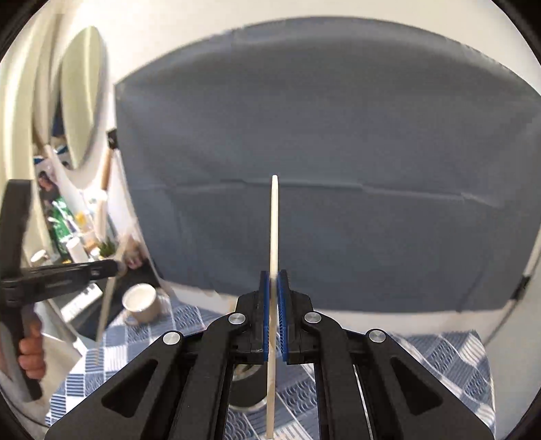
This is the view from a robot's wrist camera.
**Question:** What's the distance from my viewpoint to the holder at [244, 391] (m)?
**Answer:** 0.222 meters

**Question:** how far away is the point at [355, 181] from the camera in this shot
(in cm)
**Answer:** 32.5 centimeters

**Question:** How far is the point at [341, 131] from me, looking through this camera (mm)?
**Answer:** 299 millimeters

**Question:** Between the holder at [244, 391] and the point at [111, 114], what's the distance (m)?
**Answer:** 0.706 meters

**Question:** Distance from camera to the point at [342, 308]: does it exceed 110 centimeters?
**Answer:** nope

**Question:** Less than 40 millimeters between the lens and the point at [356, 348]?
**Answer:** nope

